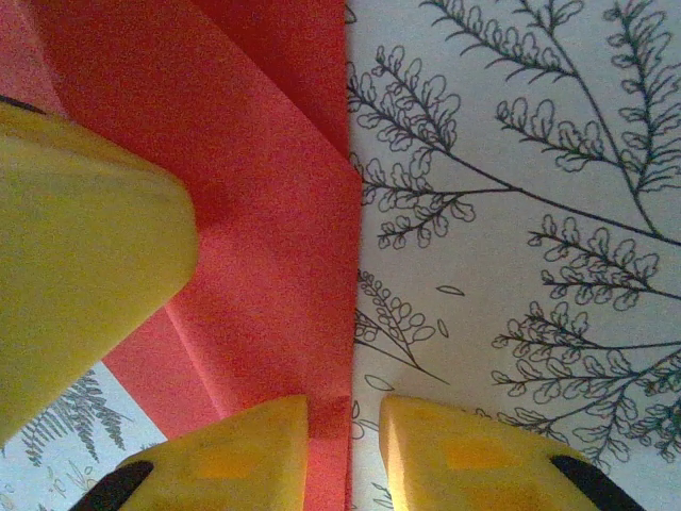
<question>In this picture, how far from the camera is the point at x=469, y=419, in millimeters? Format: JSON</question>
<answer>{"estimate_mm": 75}</answer>
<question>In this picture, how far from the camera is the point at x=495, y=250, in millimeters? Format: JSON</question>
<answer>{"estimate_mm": 71}</answer>
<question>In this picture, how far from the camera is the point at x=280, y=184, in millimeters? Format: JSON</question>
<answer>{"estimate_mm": 79}</answer>
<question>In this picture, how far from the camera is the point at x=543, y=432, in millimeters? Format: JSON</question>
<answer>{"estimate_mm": 78}</answer>
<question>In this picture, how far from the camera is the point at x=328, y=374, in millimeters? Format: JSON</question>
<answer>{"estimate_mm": 91}</answer>
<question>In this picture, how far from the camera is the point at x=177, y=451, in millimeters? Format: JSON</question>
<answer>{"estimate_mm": 66}</answer>
